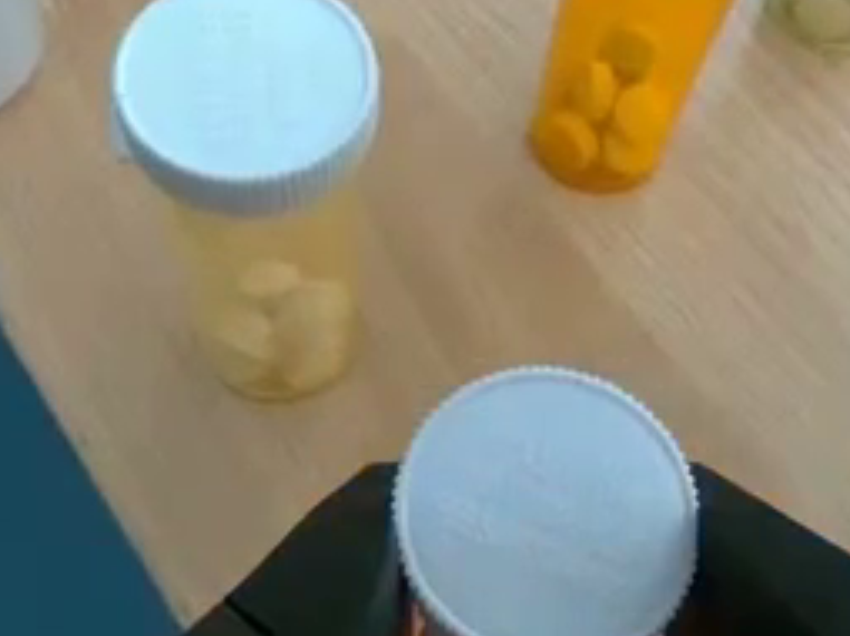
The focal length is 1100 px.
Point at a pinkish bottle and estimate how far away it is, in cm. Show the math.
Position in the image: (543, 540)
Edge pixels: (402, 562), (697, 500)
Size in pixels = √((697 - 402)² + (562 - 500)²) = 301 px
Real size ≈ 2.5 cm
Distance = focal length · real size / size in pixels = 1100 · 2.5 / 301 = 9.1 cm
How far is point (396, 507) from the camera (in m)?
0.090
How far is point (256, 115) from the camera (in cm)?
10.5
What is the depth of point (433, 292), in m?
0.166
